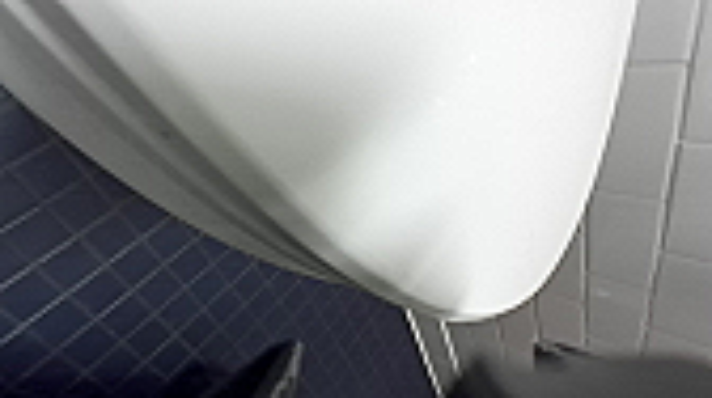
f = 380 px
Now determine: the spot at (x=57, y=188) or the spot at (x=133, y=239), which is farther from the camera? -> The spot at (x=133, y=239).
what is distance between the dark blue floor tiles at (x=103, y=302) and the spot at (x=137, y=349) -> 3.4 inches.
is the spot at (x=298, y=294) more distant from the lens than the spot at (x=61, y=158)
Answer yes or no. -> Yes.
